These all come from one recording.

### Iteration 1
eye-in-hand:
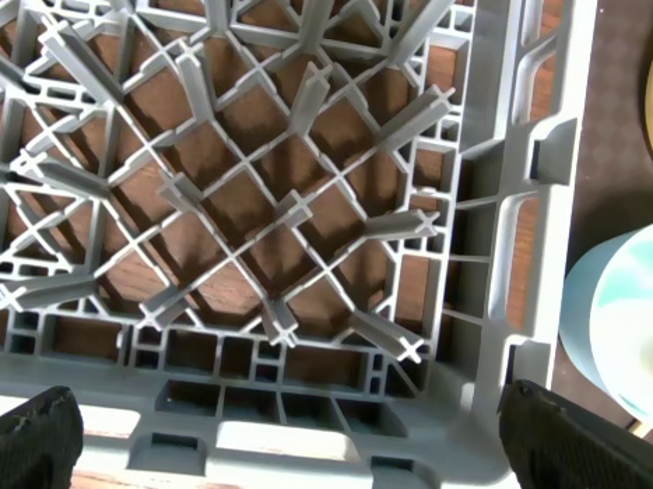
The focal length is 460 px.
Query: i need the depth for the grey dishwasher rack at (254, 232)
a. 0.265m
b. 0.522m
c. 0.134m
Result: a
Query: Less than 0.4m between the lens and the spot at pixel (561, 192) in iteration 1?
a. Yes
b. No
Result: a

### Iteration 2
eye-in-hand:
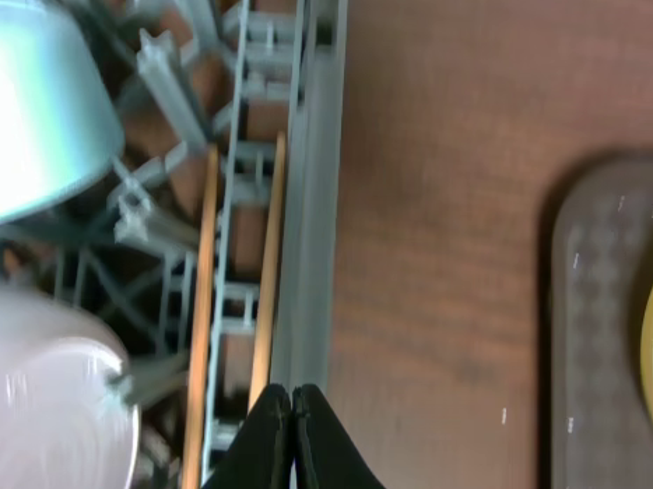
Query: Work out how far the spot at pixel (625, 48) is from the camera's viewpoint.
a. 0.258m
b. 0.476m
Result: a
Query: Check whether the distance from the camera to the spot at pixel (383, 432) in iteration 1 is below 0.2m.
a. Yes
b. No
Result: b

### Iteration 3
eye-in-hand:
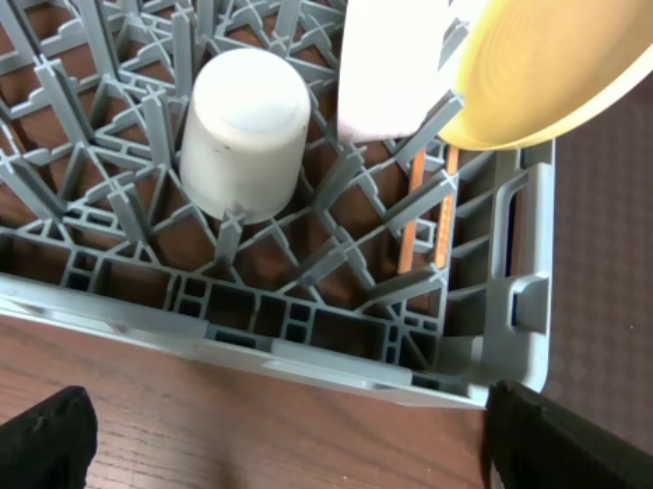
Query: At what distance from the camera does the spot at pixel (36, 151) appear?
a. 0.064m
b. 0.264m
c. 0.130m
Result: b
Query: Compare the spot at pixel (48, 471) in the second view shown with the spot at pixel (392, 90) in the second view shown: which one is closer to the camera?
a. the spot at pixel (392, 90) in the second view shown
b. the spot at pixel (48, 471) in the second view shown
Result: b
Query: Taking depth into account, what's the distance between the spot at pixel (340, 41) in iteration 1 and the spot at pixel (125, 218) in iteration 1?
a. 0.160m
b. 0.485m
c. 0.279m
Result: a
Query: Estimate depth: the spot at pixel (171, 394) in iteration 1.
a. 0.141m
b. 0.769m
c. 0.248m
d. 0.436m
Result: c
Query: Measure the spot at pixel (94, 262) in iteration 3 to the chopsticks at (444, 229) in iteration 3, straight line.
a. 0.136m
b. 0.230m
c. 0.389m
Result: b
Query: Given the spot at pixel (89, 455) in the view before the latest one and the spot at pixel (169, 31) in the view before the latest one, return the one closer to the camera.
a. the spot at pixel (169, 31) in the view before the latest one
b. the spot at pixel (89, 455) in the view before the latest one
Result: b
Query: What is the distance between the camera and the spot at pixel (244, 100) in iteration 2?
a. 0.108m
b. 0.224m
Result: b
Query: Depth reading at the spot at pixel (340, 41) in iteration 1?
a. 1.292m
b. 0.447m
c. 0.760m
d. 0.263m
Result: d
